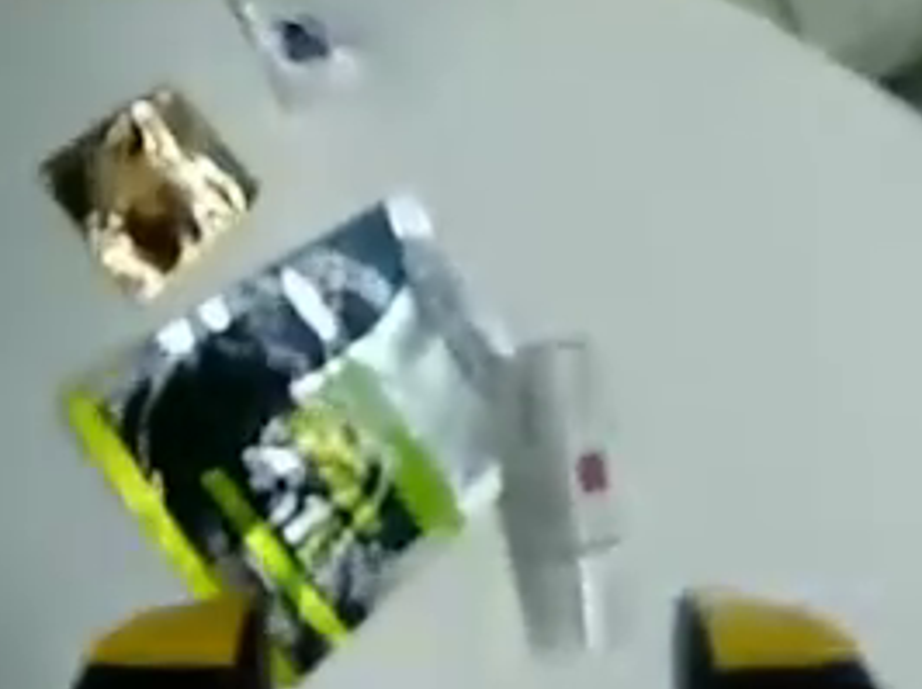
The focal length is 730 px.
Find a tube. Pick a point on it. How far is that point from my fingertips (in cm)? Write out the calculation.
Where the fingertips would meet: pixel (538, 587), depth ≈ 12.8 cm
Tube: pixel (559, 489), depth ≈ 25.9 cm
Ahead = object depth − fingertip depth = 25.9 − 12.8 = 13.1 cm
Right of the fingertips ≈ 1.9 cm
Down from the fingertips ≈ 1.8 cm
Total distance = √(ahead² + right² + down²) = √(13.1² + 1.9² + 1.8²) = 13.4 cm
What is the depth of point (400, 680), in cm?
23.1
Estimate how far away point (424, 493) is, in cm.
25.5
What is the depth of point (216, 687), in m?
0.075
